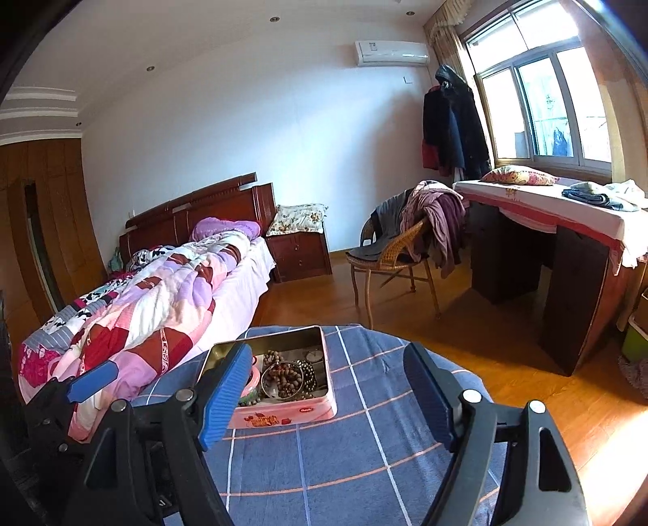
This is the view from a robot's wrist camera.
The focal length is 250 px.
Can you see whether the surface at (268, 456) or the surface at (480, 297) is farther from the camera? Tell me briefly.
Farther: the surface at (480, 297)

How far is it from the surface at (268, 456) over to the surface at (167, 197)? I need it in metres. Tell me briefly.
2.89 metres or so.

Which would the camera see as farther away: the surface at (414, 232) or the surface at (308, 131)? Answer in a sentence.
The surface at (308, 131) sits farther back.

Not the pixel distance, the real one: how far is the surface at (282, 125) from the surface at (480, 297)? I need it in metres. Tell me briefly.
approx 2.31 metres

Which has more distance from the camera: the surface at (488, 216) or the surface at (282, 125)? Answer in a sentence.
The surface at (282, 125) is further away.

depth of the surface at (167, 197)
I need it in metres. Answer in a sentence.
I'd estimate 2.27 metres.

